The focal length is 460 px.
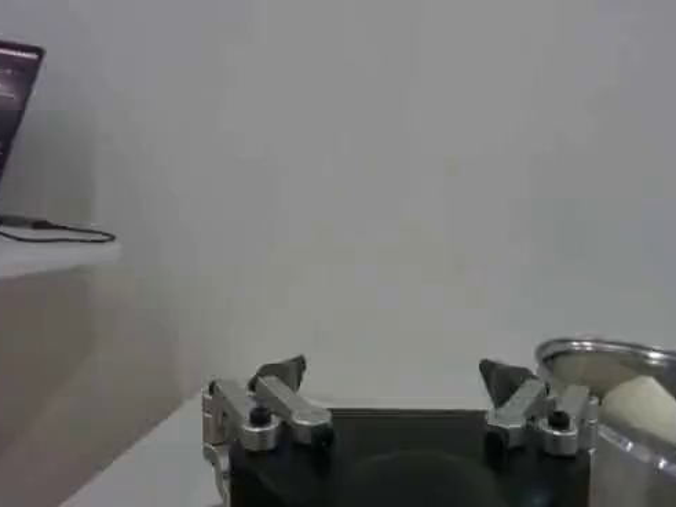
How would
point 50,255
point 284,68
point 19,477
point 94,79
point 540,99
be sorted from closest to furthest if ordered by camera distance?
point 50,255, point 540,99, point 284,68, point 94,79, point 19,477

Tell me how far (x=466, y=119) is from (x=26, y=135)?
0.726 metres

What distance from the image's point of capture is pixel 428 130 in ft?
2.139

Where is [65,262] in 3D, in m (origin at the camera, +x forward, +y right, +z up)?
(0.560, -0.320, -0.011)

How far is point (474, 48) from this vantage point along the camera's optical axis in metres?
0.624

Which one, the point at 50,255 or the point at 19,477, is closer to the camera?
the point at 50,255

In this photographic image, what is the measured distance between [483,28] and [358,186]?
0.928ft

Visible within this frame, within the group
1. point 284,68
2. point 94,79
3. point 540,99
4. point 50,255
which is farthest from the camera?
point 94,79

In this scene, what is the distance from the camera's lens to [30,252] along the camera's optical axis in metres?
0.538

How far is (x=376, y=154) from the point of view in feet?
2.211

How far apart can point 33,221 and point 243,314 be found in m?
0.323

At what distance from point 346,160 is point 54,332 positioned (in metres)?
0.591

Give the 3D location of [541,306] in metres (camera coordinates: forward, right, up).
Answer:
(0.642, 0.299, -0.078)

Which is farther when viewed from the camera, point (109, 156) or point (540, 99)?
point (109, 156)

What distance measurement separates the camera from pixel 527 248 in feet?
2.093

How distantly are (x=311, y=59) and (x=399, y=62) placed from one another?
0.132 metres

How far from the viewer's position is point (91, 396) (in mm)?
823

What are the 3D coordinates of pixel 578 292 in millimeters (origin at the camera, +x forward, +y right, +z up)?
(628, 349, -57)

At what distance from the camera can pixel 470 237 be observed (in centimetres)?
65.5

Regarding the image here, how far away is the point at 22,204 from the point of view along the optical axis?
81.8cm

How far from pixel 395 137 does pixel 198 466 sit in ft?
1.632

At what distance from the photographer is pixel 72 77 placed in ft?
2.555

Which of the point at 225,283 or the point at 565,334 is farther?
the point at 225,283
